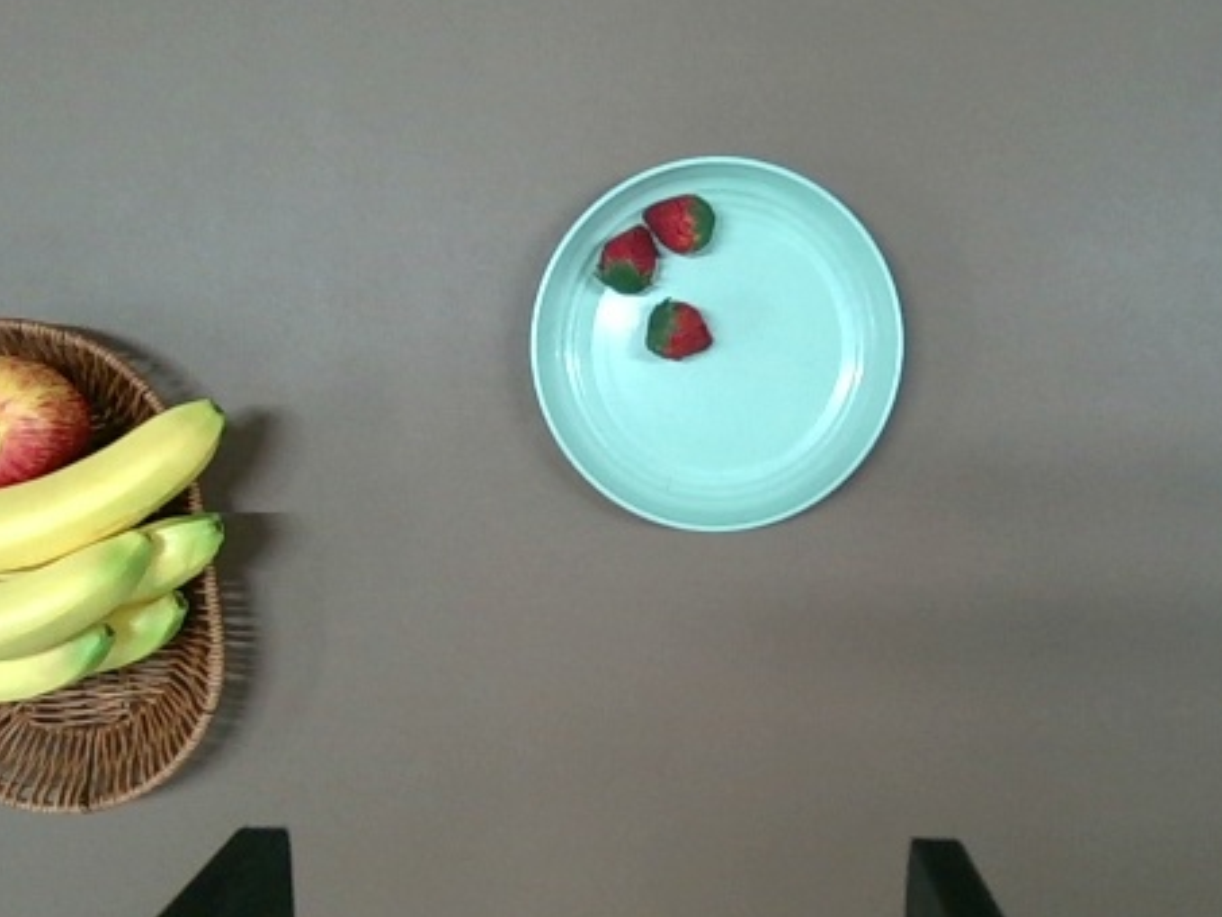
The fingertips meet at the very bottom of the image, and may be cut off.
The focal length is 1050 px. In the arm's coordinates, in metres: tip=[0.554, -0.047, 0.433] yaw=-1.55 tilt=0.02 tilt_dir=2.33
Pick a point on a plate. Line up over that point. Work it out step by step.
Plate: pixel (726, 438)
Going straight down, the gripper lands at: (660, 535)
Offset right in the picture ≈ 0.038 m
Offset up in the picture ≈ 0.055 m
Picture right, in the arm's axes = (cos(yaw), sin(yaw)) = (cos(-1.55), sin(-1.55)) = (0.021, -1.000)
Picture up, in the arm's axes = (-sin(yaw), cos(yaw)) = (1.000, 0.021)
Move = offset right × picture right + offset up × picture up = 0.038 × (0.021, -1.000) + 0.055 × (1.000, 0.021) = (0.056, -0.037) m
Target = tip + move = (0.554, -0.047) + (0.056, -0.037) = (0.610, -0.084) m
Distance to move = √(0.056² + (-0.037)²) = 0.067 m
Already lined up (within 0.02 m)? 0.067 ≥ 0.02, so no
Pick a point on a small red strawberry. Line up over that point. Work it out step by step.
Small red strawberry: pixel (678, 330)
Going straight down, the gripper lands at: (660, 535)
Offset right in the picture ≈ 0.013 m
Offset up in the picture ≈ 0.114 m
Picture right, in the arm's axes = (cos(yaw), sin(yaw)) = (cos(-1.55), sin(-1.55)) = (0.021, -1.000)
Picture up, in the arm's axes = (-sin(yaw), cos(yaw)) = (1.000, 0.021)
Move = offset right × picture right + offset up × picture up = 0.013 × (0.021, -1.000) + 0.114 × (1.000, 0.021) = (0.114, -0.011) m
Target = tip + move = (0.554, -0.047) + (0.114, -0.011) = (0.668, -0.058) m
Distance to move = √(0.114² + (-0.011)²) = 0.115 m
Already lined up (within 0.02 m)? 0.115 ≥ 0.02, so no
